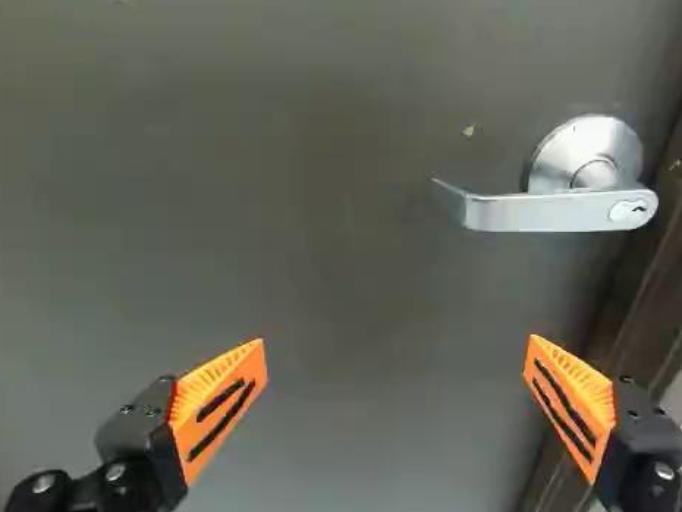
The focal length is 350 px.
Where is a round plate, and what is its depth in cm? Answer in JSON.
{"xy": [587, 143], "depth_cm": 25.1}
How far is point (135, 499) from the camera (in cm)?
9.6
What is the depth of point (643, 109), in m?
0.249
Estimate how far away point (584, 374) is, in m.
0.143
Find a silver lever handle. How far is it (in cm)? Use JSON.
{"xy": [553, 209], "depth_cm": 21.6}
